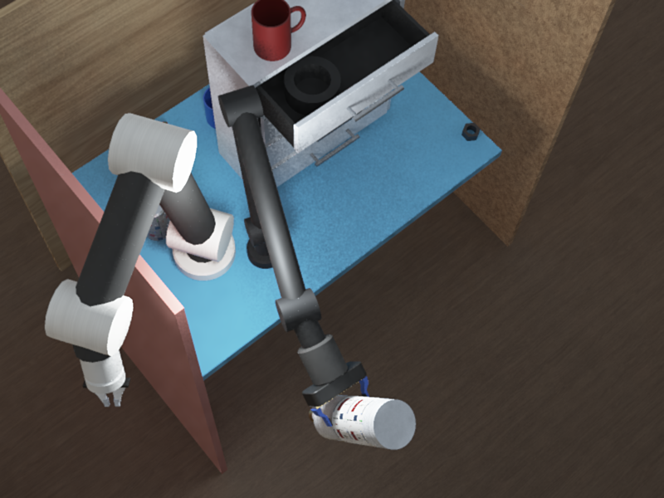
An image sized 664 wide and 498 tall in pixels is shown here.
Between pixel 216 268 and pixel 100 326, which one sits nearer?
pixel 100 326

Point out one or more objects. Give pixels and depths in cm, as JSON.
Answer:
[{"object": "bottle", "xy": [367, 422], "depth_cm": 179.3}, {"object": "nut", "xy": [468, 135], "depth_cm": 244.9}]

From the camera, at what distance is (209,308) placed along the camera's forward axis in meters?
2.255

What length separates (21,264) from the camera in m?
3.164

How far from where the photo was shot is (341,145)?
2.372 metres

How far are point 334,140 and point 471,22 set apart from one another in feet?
1.792

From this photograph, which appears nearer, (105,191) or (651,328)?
(105,191)

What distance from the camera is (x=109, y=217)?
1715mm

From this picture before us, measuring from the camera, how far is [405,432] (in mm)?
1803

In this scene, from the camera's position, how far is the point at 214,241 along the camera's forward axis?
2156mm

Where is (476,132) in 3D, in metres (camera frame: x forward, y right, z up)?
(2.454, 0.352, 0.283)

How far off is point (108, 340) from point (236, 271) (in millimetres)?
596

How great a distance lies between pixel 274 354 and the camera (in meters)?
3.057

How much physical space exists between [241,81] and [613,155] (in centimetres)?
180.0

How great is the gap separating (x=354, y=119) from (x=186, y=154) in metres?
0.434

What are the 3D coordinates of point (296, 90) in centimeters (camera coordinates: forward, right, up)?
(204.5, -7.1, 32.0)

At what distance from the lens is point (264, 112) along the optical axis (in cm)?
206.5

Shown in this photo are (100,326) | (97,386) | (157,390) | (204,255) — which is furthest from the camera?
(157,390)
